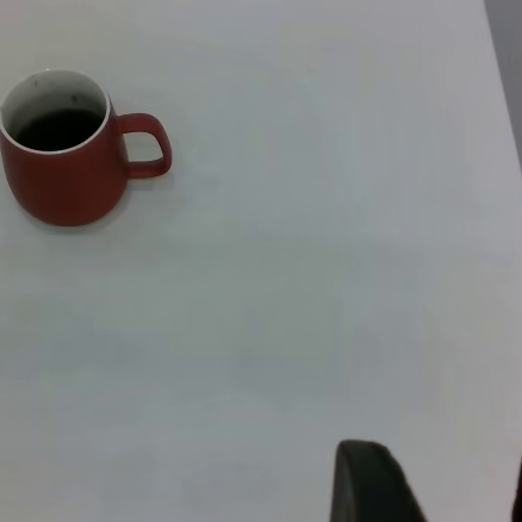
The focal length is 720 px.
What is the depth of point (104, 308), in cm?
53.2
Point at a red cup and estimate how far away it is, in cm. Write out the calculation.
Pixel: (66, 153)
Edges: (30, 77), (117, 203)
Size in the image = sqrt((117 - 30)^2 + (203 - 77)^2) = 153 px
Actual size: about 11.1 cm
Distance from the camera = focal length * actual size / size in the image = 720 * 11.1 / 153 = 52.2 cm
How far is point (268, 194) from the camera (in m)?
0.583
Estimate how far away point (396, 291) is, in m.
0.540
